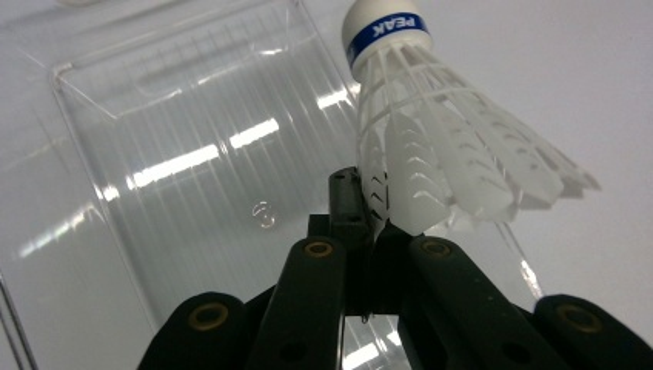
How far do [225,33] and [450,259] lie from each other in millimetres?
187

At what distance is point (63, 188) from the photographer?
0.578ft

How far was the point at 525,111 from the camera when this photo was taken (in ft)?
0.701

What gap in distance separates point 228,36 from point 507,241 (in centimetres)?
20.7

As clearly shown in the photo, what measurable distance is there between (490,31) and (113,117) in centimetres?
23.8

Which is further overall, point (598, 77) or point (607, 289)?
point (598, 77)

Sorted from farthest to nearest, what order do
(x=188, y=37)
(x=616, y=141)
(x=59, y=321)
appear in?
(x=616, y=141)
(x=188, y=37)
(x=59, y=321)

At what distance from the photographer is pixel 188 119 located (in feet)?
0.620

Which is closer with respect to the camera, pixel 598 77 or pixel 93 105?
pixel 93 105

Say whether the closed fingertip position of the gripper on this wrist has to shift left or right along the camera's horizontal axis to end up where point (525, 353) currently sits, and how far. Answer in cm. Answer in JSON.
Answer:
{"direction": "right", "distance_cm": 2.0}

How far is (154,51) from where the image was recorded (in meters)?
0.193

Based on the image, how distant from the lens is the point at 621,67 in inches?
8.95

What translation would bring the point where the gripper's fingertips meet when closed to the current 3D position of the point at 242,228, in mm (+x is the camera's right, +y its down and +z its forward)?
(-56, 16, 70)

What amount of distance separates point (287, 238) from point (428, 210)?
4.54 inches

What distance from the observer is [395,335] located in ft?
0.592

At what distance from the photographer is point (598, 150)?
0.216 meters

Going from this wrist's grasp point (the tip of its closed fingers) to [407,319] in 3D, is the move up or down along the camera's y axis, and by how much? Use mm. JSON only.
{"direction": "down", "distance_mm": 23}

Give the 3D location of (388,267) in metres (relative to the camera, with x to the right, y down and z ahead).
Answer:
(0.015, 0.020, 0.083)

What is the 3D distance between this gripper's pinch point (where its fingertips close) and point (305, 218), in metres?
0.078

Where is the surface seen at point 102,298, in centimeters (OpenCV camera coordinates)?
(-11.5, 5.8, 17.0)

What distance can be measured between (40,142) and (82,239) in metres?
0.058

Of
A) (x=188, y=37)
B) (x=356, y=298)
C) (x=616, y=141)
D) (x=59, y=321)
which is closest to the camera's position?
(x=356, y=298)

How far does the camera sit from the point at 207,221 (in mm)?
182

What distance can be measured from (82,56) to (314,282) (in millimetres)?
205

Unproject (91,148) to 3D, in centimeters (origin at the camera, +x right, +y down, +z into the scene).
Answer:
(-12.8, -2.0, 18.1)

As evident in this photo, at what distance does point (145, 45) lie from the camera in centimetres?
19.3

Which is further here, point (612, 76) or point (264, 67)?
point (612, 76)
